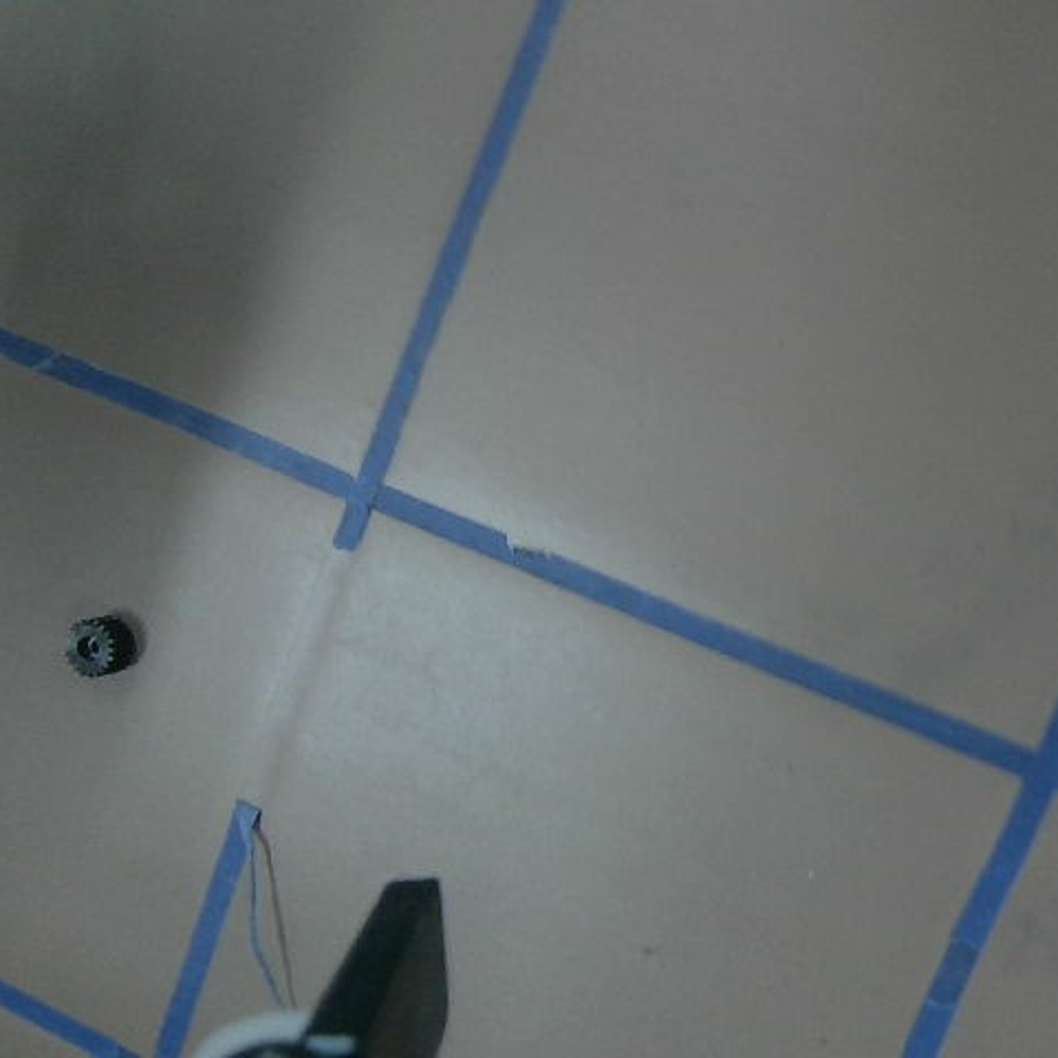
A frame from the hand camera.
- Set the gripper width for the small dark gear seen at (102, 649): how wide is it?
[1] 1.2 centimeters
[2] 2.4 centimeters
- [2]
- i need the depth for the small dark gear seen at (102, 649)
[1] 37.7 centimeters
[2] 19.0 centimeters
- [1]
